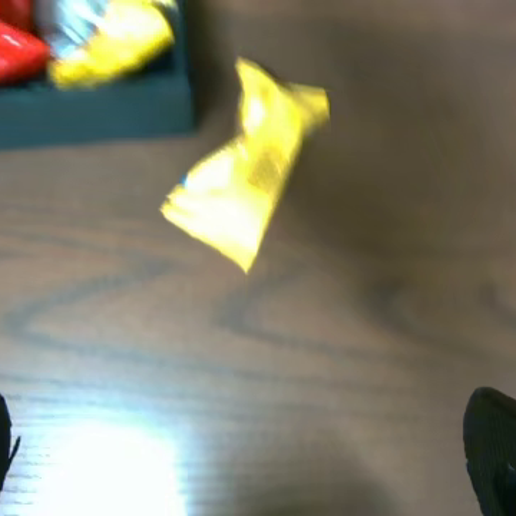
Input: How far is the yellow plastic sweet packet located at (222, 202) laterally from where the fingertips are? Answer in metres.
Output: left 0.005
Input: How much does the wrist need to advance for the fingertips to be even with the yellow plastic sweet packet located at (222, 202)? Answer in metres. Digits only.
Output: 0.207
